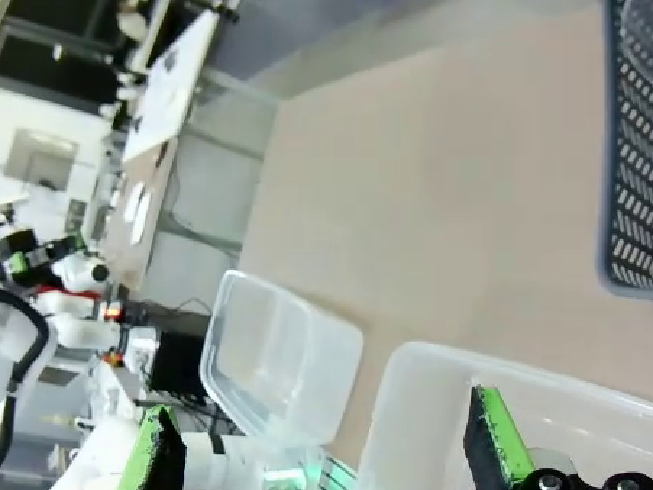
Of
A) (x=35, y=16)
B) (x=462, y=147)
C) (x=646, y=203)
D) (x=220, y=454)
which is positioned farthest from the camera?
(x=35, y=16)

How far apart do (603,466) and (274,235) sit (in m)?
0.744

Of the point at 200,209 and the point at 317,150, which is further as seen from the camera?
the point at 200,209

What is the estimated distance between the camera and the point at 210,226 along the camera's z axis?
9.519 feet

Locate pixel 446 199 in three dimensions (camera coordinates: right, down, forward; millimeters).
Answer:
(147, -57, 635)

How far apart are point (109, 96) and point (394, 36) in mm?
3355

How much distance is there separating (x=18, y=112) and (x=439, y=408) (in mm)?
5110

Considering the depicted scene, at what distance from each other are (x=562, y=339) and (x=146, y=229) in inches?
72.82

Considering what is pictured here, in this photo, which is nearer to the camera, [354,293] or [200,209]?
[354,293]

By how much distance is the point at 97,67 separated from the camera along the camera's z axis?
4.535 m

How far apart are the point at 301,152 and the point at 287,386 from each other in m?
0.436

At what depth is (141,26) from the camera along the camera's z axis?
382.1 centimetres

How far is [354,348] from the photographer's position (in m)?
0.703

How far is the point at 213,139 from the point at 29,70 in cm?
274.3

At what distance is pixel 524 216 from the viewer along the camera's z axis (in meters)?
0.526

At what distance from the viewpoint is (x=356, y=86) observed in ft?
2.903

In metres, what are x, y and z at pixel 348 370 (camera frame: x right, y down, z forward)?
(0.030, 0.170, 0.702)

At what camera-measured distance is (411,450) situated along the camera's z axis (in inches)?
20.50

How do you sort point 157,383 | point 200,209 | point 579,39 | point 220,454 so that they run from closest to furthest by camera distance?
point 579,39, point 220,454, point 157,383, point 200,209

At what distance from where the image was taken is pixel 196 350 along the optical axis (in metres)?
1.949

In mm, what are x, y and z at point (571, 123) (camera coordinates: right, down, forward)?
(255, -129, 500)

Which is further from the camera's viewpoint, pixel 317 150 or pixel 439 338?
pixel 317 150

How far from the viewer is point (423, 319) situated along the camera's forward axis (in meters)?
0.618
